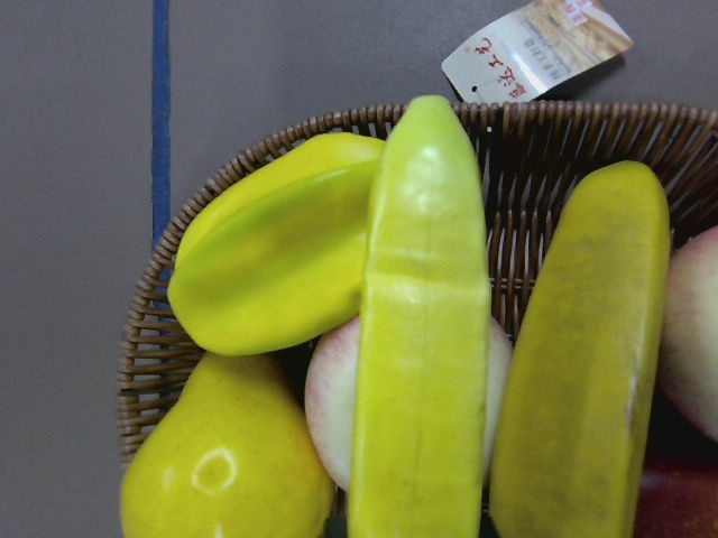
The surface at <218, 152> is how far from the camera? 255 millimeters
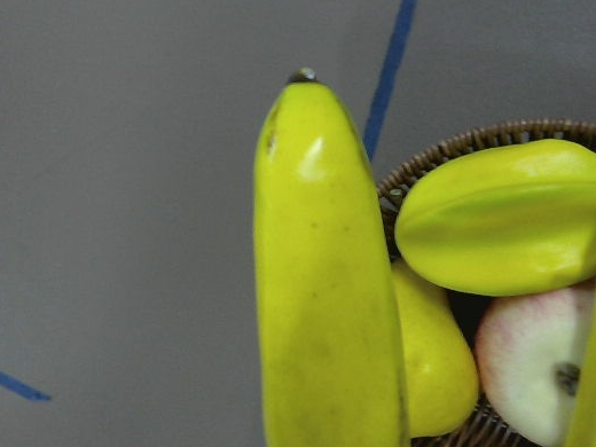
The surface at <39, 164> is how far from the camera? 400 millimeters
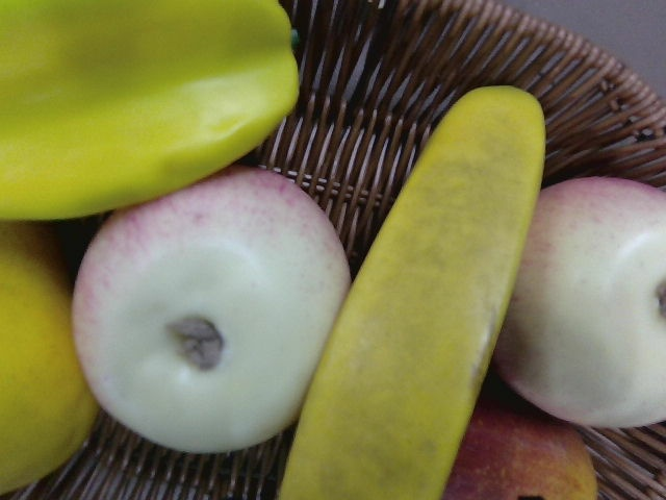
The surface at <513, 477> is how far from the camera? 153 millimeters
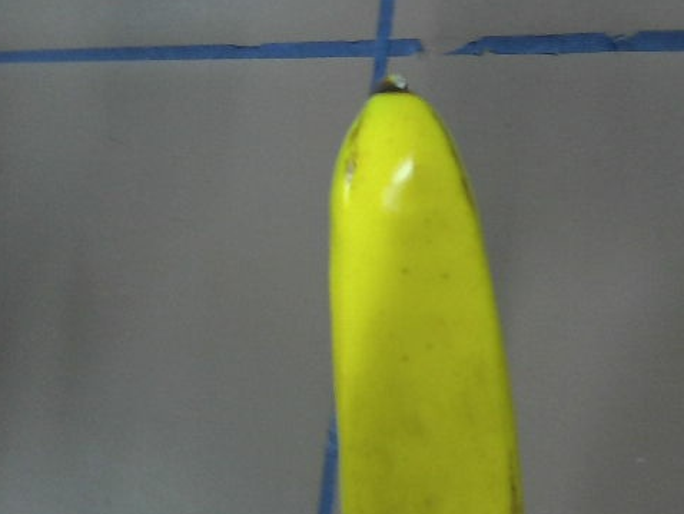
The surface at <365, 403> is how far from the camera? 124 millimeters
